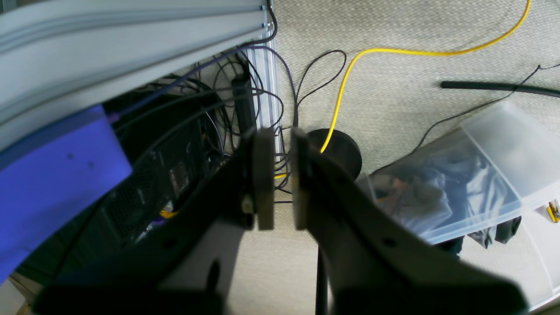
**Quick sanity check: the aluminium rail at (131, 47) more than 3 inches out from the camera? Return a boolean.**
True

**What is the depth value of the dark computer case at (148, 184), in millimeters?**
475 millimeters.

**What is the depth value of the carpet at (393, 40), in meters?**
0.561 meters.

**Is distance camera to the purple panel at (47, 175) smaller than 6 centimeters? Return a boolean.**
False

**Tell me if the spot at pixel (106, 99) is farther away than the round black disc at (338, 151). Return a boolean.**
False

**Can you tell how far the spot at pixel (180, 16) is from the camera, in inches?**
9.4 inches.

